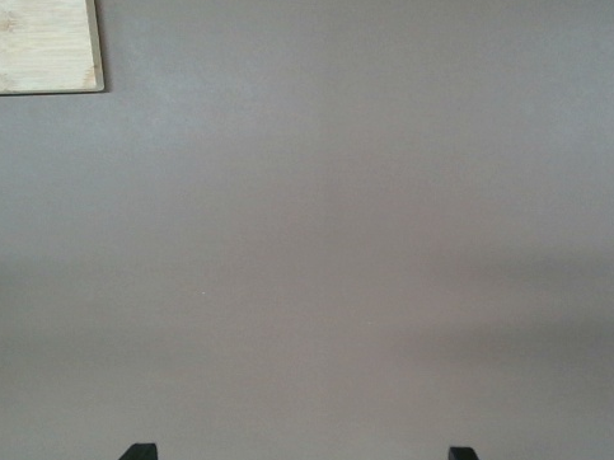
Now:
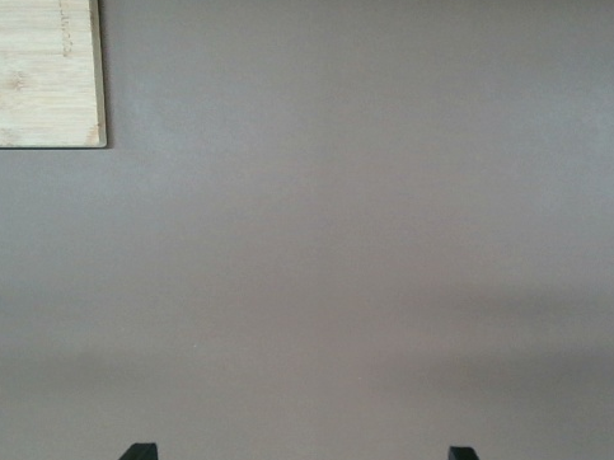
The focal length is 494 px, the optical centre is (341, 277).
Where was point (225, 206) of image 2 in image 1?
[228, 149]
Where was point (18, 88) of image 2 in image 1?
[10, 29]
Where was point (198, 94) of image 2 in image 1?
[196, 31]
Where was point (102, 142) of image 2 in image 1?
[99, 86]
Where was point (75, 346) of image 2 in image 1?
[85, 295]
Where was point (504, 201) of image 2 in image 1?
[515, 136]
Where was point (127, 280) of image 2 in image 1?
[133, 228]
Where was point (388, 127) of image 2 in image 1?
[393, 60]
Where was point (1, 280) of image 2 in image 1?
[9, 231]
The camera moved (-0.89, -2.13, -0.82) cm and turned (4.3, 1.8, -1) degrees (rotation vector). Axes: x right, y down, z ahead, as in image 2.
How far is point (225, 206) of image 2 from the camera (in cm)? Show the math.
Match in image 1: (228, 149)
Lens distortion: small
Corrected for the turn = (228, 149) rotated by (-4.3, -1.8, 1) degrees = (215, 185)
Shift in y = 185 - 206 = -21 px
Pixels from centre = 185 - 277 = -92 px
Depth = (focal length · move down - pixels from centre · move ahead) / shift = (494 · (-2.13) - (-92) · (-0.82)) / (-21) = (-1052.22 - 75.44) / (-21) = -1127.66 / (-21) = 53.7 cm
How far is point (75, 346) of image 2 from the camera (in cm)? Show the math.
Match in image 1: (85, 295)
Lens distortion: small
Corrected for the turn = (85, 295) rotated by (-4.3, -1.8, 1) degrees = (63, 328)
Shift in y = 328 - 346 = -18 px
Pixels from centre = 328 - 277 = 51 px
Depth = (focal length · move down - pixels from centre · move ahead) / shift = (494 · (-2.13) - 51 · (-0.82)) / (-18) = (-1052.22 - (-41.82)) / (-18) = -1010.4 / (-18) = 56.1 cm
